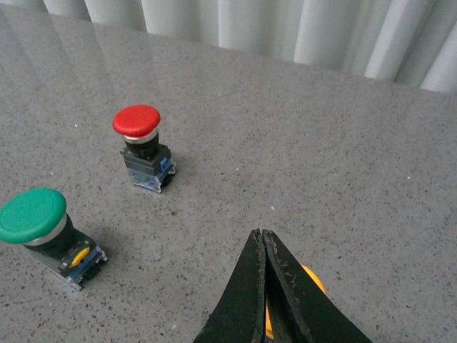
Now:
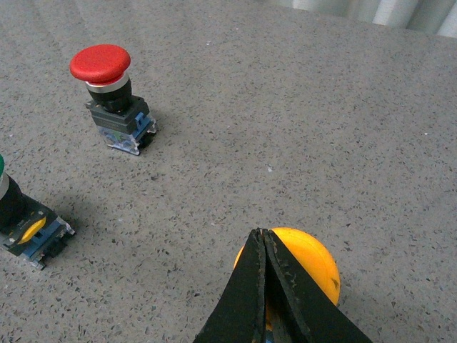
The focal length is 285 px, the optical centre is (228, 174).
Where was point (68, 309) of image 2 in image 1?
[102, 325]
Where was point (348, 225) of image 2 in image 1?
[339, 257]
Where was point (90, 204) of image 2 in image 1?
[119, 234]
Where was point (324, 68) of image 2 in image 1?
[321, 118]
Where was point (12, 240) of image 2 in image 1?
[65, 264]
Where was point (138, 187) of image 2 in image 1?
[160, 221]
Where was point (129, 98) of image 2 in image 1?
[156, 147]
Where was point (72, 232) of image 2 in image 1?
[105, 259]
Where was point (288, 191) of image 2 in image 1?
[288, 227]
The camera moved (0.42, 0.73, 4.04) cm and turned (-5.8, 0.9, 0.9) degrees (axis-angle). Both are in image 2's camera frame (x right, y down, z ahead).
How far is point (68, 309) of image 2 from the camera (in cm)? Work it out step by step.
Same point in image 1: (102, 325)
Lens distortion: small
Corrected for the turn = (102, 325) rotated by (5.8, -0.9, -0.9) degrees = (105, 293)
Disparity in x = 105 - 68 = 37 px
Pixels from centre = 105 - 228 = -123 px
Depth = (focal length × move right - pixels from centre × move ahead) / disparity = (285 × 0.42 - (-123) × 4.04) / 37 = (119.7 - (-496.92)) / 37 = 616.62 / 37 = 16.7 cm
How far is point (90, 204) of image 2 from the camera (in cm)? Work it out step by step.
Same point in image 1: (119, 234)
Lens distortion: small
Corrected for the turn = (119, 234) rotated by (5.8, -0.9, -0.9) degrees = (116, 206)
Disparity in x = 116 - 90 = 26 px
Pixels from centre = 116 - 228 = -112 px
Depth = (focal length × move right - pixels from centre × move ahead) / disparity = (285 × 0.42 - (-112) × 4.04) / 26 = (119.7 - (-452.48)) / 26 = 572.18 / 26 = 22.0 cm
